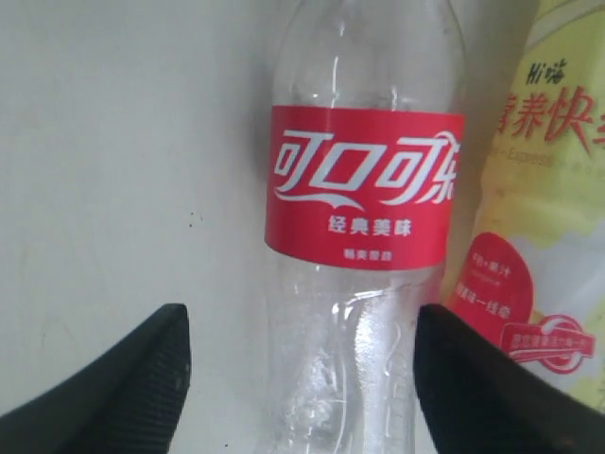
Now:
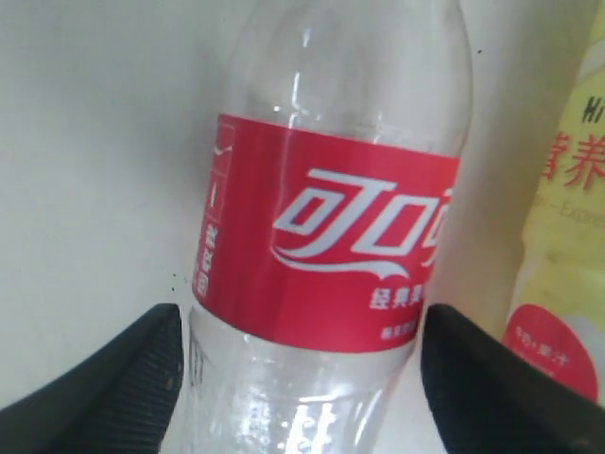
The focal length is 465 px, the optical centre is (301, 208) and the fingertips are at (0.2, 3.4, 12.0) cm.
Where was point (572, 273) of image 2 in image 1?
[515, 203]
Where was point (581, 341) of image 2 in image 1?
[522, 256]
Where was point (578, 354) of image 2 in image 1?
[518, 266]
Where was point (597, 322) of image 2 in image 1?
[534, 239]
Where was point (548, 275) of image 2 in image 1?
[498, 207]
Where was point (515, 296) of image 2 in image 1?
[474, 229]
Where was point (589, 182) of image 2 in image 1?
[529, 130]
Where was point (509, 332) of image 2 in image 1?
[469, 257]
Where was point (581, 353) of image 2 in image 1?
[521, 265]
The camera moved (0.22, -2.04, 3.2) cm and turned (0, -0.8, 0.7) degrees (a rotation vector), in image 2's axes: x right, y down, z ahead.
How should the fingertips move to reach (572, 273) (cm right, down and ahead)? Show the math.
Same point in image 1: (515, 203)
Lens distortion: small
Corrected for the turn = (515, 203) rotated by (0, 0.8, -0.7) degrees = (523, 200)
Shift in y = 200 - 273 = -73 px
Pixels from centre = 200 - 208 = -8 px
Depth = (focal length × move down - pixels from centre × move ahead) / shift = (465 × (-2.04) - (-8) × 3.2) / (-73) = (-948.6 - (-25.6)) / (-73) = -923 / (-73) = 12.6 cm
Right of the camera = (x - centre x) × depth / focal length = (572 - 301) × 12.6 / 465 = 7.3 cm
Down from the camera = (y - centre y) × depth / focal length = (273 - 208) × 12.6 / 465 = 1.8 cm
From the fingertips = (right, down, depth) - fingertips = (7.3, 1.8, 12.6) - (0.2, 3.4, 12.0) = (7.1, -1.6, 0.6) cm
Between the fingers? no
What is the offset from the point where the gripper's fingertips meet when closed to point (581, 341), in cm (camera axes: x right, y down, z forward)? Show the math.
Same point in image 1: (522, 256)
Lens distortion: small
Corrected for the turn = (522, 256) rotated by (0, 0.8, -0.7) degrees = (531, 254)
Shift in y = 254 - 341 = -87 px
Pixels from centre = 254 - 208 = 46 px
Depth = (focal length × move down - pixels from centre × move ahead) / shift = (465 × (-2.04) - 46 × 3.2) / (-87) = (-948.6 - 147.2) / (-87) = -1095.8 / (-87) = 12.6 cm
Right of the camera = (x - centre x) × depth / focal length = (581 - 301) × 12.6 / 465 = 7.6 cm
Down from the camera = (y - centre y) × depth / focal length = (341 - 208) × 12.6 / 465 = 3.6 cm
From the fingertips = (right, down, depth) - fingertips = (7.6, 3.6, 12.6) - (0.2, 3.4, 12.0) = (7.4, 0.2, 0.6) cm
Between the fingers? no
